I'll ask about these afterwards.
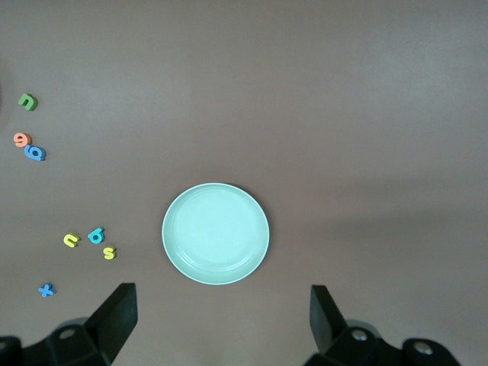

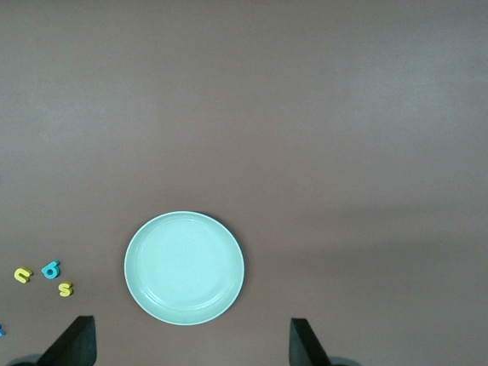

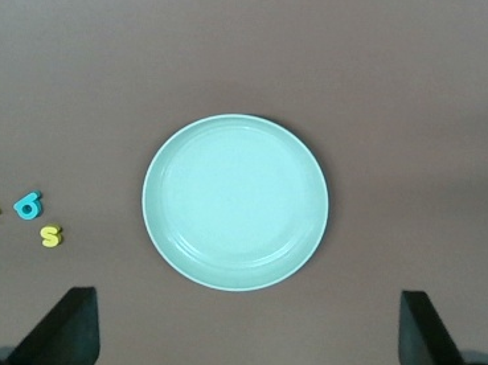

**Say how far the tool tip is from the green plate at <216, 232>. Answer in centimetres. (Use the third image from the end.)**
40.6cm.

